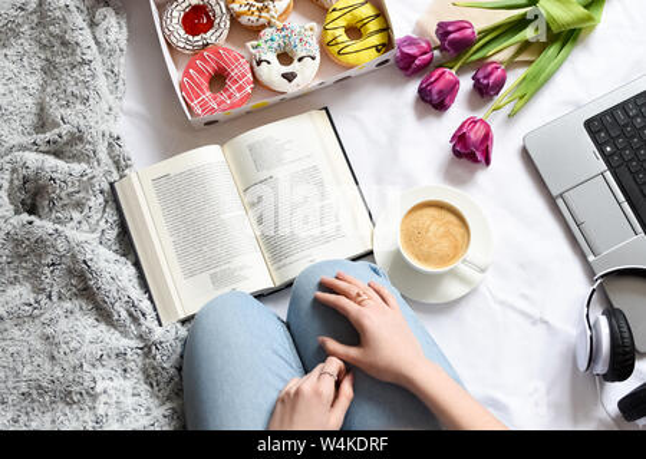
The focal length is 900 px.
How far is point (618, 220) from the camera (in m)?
1.120
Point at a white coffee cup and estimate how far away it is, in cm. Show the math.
Location: (458, 258)
Endpoints: (415, 202), (478, 271)
Size in pixels = sqrt((478 - 415)^2 + (271 - 202)^2) = 93 px
Real size: about 11.7 cm
Depth = focal length * real size / size in pixels = 900 * 11.7 / 93 = 113.2 cm
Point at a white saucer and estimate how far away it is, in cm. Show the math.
Location: (432, 281)
Endpoints: (373, 235), (490, 263)
Size in pixels = sqrt((490 - 373)^2 + (263 - 235)^2) = 120 px
Real size: about 15.0 cm
Depth = focal length * real size / size in pixels = 900 * 15.0 / 120 = 112.5 cm
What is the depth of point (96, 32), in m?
1.169
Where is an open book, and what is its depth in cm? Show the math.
Location: (243, 213)
Endpoints: (137, 250), (352, 175)
Size in pixels = sqrt((352 - 137)^2 + (250 - 175)^2) = 228 px
Real size: about 28.7 cm
Depth = focal length * real size / size in pixels = 900 * 28.7 / 228 = 113.3 cm
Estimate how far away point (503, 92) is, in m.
1.187
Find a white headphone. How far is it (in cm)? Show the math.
Location: (607, 334)
Endpoints: (603, 379), (613, 268)
Size in pixels = sqrt((613 - 603)^2 + (379 - 268)^2) = 111 px
Real size: about 13.0 cm
Depth = focal length * real size / size in pixels = 900 * 13.0 / 111 = 105.4 cm
